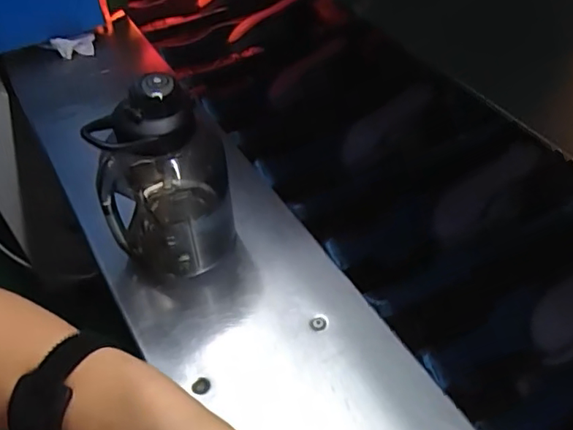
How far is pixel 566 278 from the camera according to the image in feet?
2.138

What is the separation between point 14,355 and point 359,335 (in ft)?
1.152

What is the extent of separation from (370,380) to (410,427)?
0.193 feet

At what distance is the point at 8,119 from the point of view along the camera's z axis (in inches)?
42.62

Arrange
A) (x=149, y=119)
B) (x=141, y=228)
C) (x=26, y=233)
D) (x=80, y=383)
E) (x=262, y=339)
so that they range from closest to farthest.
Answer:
(x=80, y=383)
(x=149, y=119)
(x=262, y=339)
(x=141, y=228)
(x=26, y=233)

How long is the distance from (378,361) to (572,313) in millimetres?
235

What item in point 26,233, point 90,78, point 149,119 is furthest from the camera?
point 26,233

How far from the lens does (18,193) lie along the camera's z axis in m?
1.241

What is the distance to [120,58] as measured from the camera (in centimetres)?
100.1

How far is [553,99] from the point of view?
0.611m

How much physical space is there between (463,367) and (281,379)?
0.214 meters

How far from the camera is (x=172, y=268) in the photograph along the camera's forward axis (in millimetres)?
636

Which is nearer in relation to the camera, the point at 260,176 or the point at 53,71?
the point at 260,176

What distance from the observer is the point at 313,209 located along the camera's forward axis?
789 mm

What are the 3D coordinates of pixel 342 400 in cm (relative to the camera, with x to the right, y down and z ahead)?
(5.4, 18.0, 52.5)

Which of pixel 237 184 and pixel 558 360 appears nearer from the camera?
pixel 558 360

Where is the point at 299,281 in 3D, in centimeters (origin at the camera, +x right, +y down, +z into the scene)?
(1.5, 7.7, 62.4)

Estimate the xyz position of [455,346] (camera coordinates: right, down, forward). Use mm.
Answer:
(191, 149, 609)

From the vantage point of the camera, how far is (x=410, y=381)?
1.755ft

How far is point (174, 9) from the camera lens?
3.963 feet

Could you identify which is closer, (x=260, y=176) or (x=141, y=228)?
(x=141, y=228)

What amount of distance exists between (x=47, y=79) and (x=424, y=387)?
31.74 inches

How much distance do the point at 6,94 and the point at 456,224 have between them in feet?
2.723
